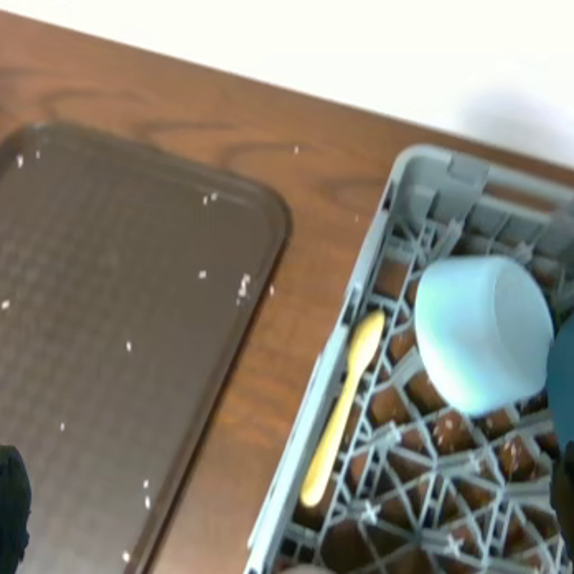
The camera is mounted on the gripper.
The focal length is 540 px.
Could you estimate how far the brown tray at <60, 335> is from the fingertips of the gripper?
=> 41.7 centimeters, roughly.
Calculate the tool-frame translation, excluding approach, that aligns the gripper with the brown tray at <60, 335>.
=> The gripper should go 19.3 centimeters left and 15.5 centimeters down.
